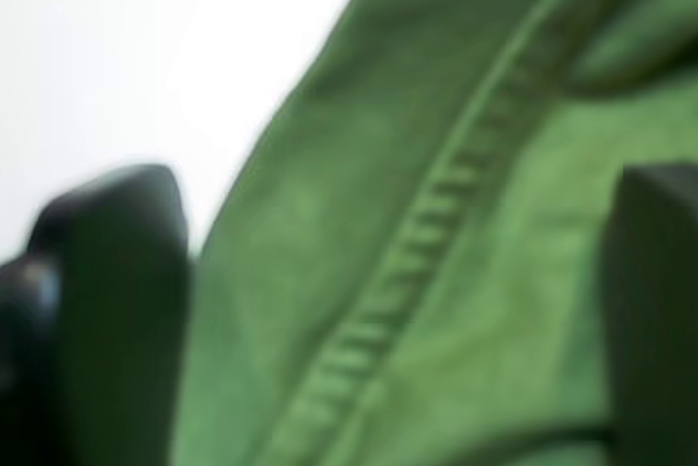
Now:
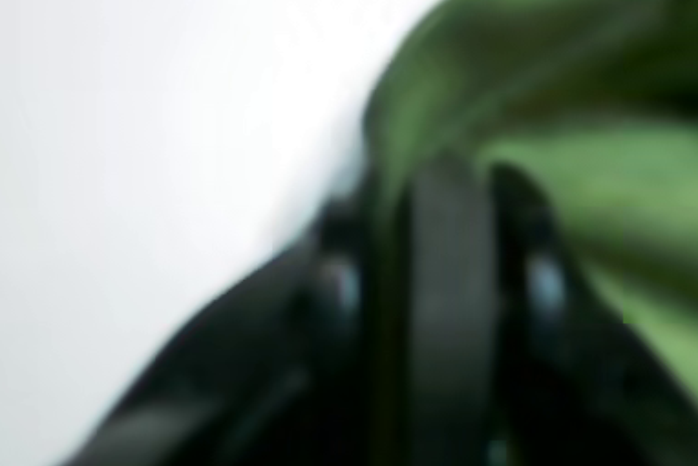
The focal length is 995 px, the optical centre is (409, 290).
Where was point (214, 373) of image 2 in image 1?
on the gripper
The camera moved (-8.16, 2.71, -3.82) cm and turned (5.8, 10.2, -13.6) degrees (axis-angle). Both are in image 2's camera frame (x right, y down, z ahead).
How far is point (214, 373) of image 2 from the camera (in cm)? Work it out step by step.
In image 1: it moves with the camera, so can't triangulate
Depth by eye ≈ 8.7 cm
